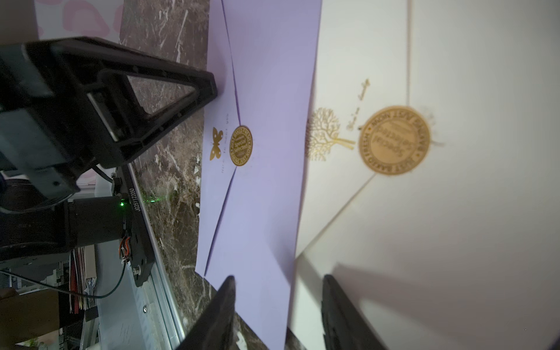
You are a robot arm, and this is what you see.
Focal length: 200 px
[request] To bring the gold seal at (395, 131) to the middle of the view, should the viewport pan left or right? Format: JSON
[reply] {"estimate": "right"}
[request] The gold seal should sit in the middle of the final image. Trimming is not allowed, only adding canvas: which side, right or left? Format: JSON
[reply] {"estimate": "right"}
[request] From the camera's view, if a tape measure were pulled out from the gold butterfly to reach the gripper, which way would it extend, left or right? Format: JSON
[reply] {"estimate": "right"}
